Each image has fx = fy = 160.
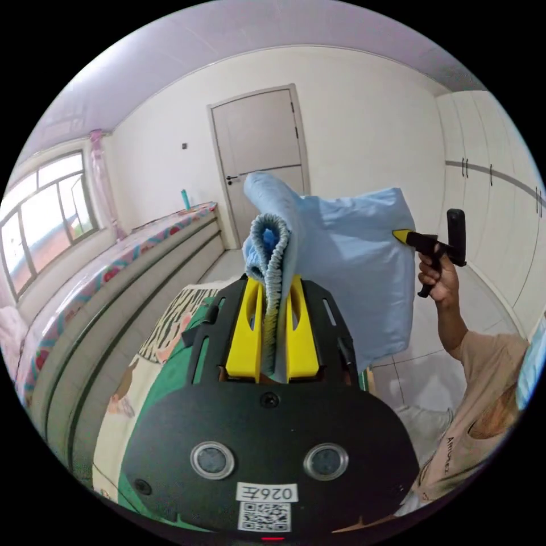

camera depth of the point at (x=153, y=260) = 1.2 metres
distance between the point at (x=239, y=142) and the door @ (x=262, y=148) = 0.3 metres
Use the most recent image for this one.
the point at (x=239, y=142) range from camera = 1.6 metres
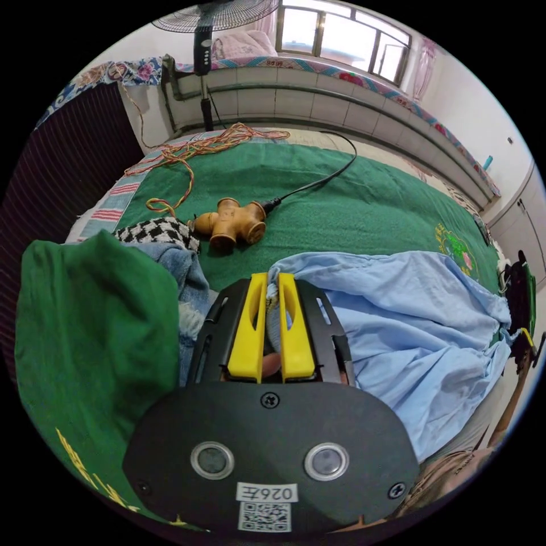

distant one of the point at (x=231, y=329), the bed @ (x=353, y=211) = the bed @ (x=353, y=211)
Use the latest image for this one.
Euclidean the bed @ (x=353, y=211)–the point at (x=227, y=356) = 0.4 metres
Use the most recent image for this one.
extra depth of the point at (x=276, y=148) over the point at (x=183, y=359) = 0.3 metres
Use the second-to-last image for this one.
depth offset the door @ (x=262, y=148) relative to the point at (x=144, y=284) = 0.6 metres
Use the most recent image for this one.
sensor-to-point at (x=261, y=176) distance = 0.3 metres
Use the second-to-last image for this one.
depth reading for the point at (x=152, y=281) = 1.2 metres
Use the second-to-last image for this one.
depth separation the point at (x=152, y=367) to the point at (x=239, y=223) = 1.8 metres
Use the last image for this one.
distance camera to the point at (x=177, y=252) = 0.1 metres
